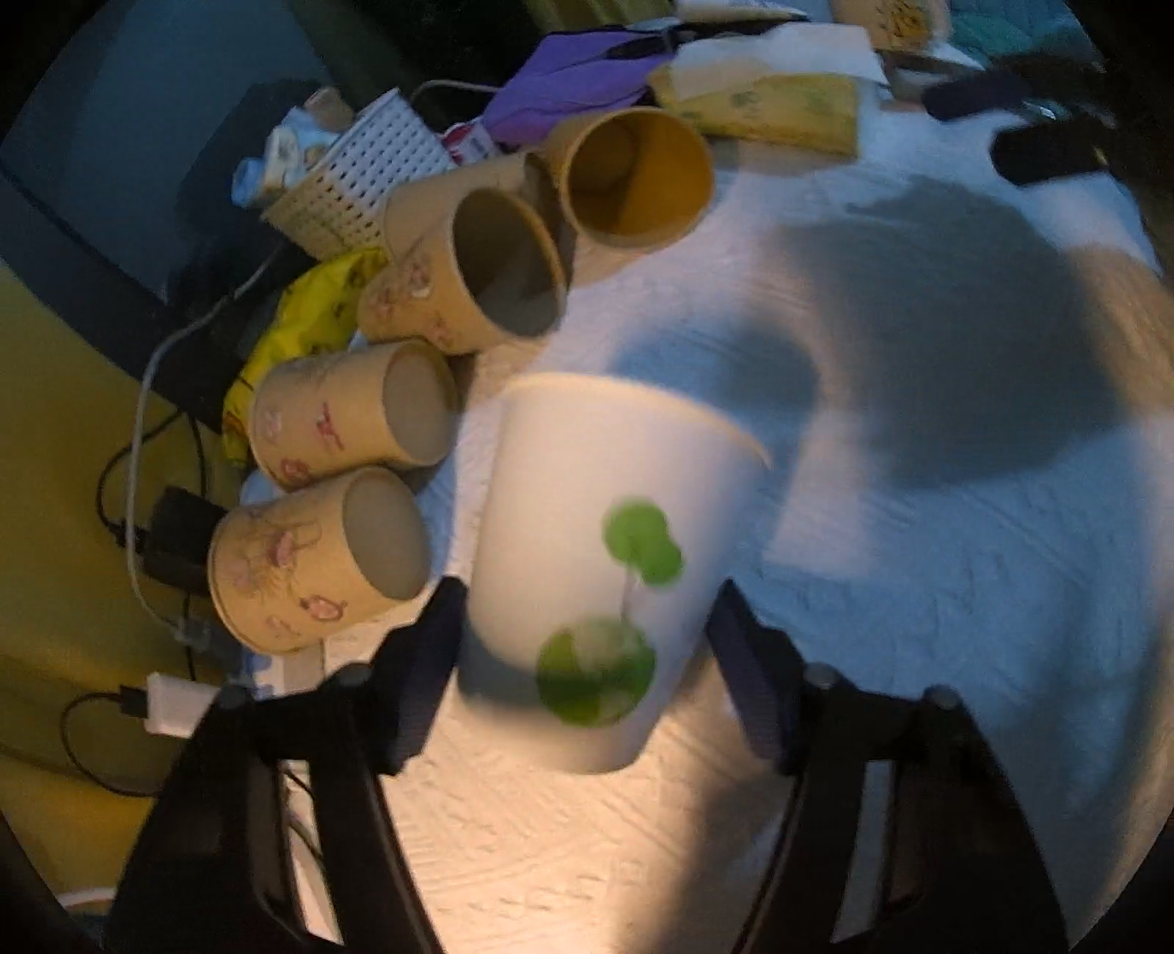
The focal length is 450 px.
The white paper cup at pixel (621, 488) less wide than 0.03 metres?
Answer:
No.
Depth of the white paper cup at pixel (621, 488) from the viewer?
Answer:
The depth of the white paper cup at pixel (621, 488) is 0.080 metres.
